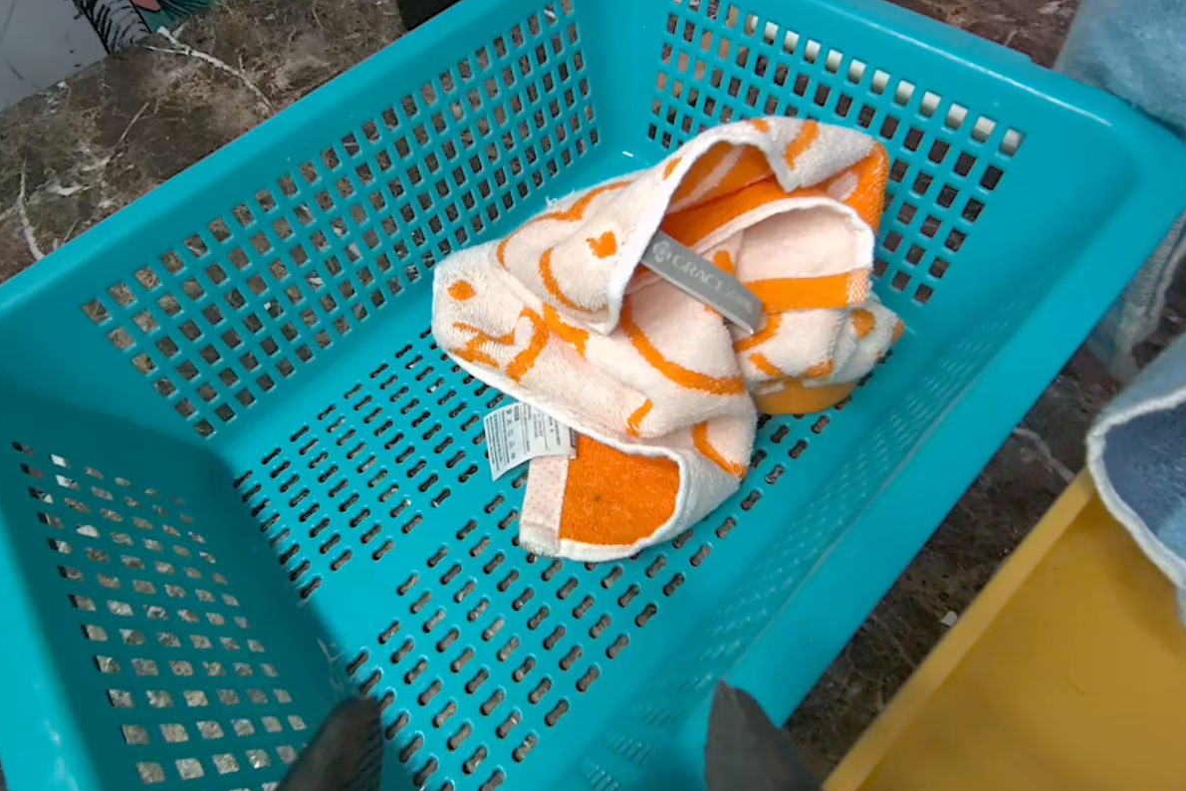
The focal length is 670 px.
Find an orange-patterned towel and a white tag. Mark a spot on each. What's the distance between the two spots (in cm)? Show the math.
Orange-patterned towel: pixel (559, 323), depth ≈ 29.0 cm
White tag: pixel (519, 431), depth ≈ 28.5 cm
Offset across the image ≈ 4.6 cm
Depth offset = 29.0 - 28.5 = 0.5 cm
Distance = √(offset across the image² + depth offset²) = √(4.6² + 0.5²) = 4.6 cm
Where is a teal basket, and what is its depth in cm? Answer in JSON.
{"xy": [220, 506], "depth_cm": 28.5}
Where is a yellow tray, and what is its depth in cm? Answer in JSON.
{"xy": [1064, 780], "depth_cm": 20.4}
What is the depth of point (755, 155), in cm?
23.8
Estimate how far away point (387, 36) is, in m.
0.491
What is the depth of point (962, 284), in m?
0.265
